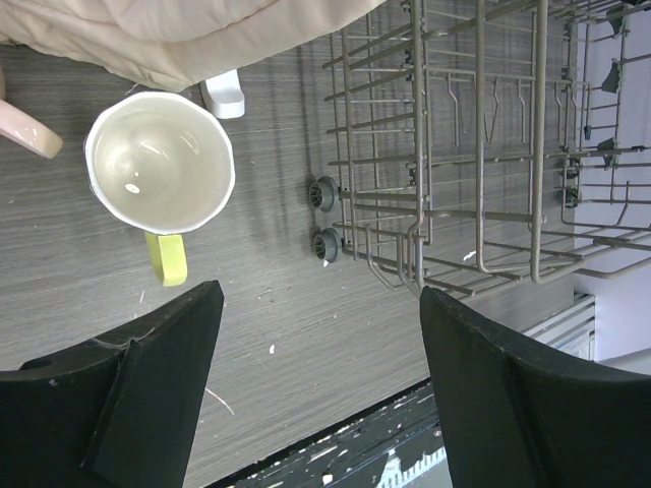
Prompt: Tell me if the spot at pixel (594, 312) is farther away than the spot at pixel (226, 255). Write 1 for yes and 0 for no.
Response: 1

Prompt: Give the depth of the spot at pixel (35, 170) relative to the camera. Roughly is fine.
Response: About 0.29 m.

Prompt: Roughly how far is the spot at pixel (594, 312) from the spot at pixel (237, 357) in the actual scene? Roughly is fine.
Response: About 0.72 m.

Prompt: is the spot at pixel (335, 311) closer than 0.8 m to the camera
Write 1 for yes and 0 for no.
Response: 1

